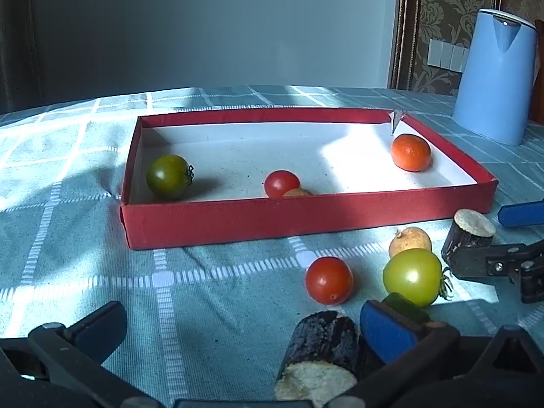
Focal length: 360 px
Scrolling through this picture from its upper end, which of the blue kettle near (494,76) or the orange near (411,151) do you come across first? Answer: The blue kettle
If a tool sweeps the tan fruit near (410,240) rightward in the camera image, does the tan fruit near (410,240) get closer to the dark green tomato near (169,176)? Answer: No
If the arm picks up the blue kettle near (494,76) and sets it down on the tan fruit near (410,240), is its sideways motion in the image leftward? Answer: Yes
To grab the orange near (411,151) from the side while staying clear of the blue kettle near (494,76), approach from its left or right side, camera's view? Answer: Left
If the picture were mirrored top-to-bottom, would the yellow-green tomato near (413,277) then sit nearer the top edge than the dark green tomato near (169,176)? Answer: Yes
